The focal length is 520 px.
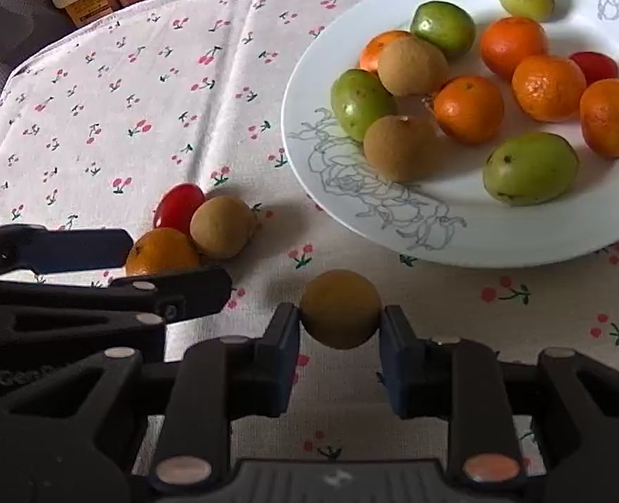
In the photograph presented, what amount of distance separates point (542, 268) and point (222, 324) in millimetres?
129

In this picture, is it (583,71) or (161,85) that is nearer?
(583,71)

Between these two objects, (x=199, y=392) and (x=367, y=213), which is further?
(x=367, y=213)

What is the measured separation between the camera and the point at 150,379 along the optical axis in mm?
90

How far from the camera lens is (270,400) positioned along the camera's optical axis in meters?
0.10

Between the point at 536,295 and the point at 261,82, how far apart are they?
7.67 inches

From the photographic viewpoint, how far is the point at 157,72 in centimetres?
33.5

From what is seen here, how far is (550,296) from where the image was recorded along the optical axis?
0.576 feet

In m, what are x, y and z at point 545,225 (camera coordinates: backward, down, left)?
(-0.179, -0.008, -0.087)

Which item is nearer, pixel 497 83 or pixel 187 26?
pixel 497 83

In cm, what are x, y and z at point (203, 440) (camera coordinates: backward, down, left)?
(-6.7, 2.6, 1.4)

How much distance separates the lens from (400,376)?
10.0 centimetres

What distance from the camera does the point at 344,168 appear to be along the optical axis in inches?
8.77

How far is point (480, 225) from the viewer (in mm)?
189

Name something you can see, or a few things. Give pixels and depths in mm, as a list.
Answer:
- loose mandarin (161,251): 212 mm
- tomato (178,205): 235 mm
- longan (341,308): 142 mm

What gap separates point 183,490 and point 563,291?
0.16 m

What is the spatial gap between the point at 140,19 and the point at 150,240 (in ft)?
0.86

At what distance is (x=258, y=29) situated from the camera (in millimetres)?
320
